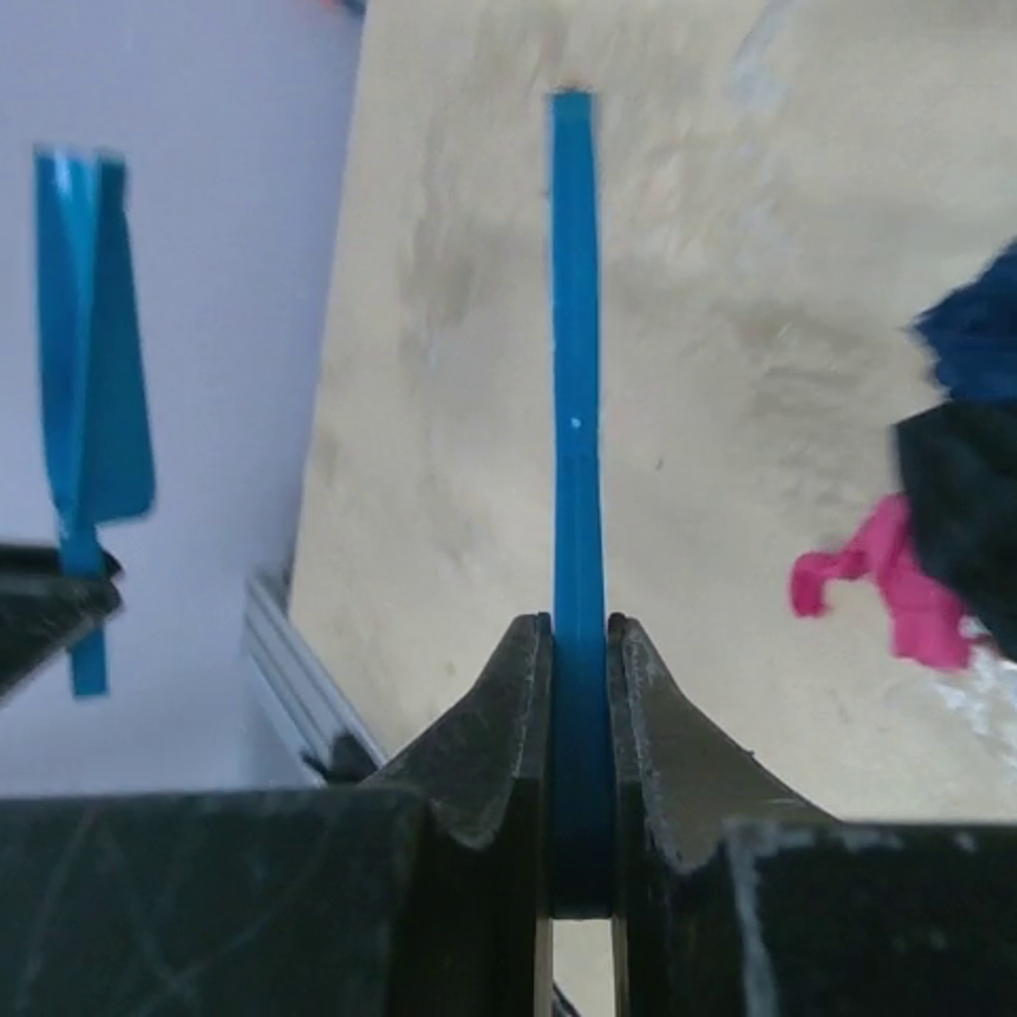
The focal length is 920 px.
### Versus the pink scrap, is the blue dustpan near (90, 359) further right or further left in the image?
left

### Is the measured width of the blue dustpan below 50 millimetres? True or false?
True.

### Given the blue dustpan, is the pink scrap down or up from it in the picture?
down

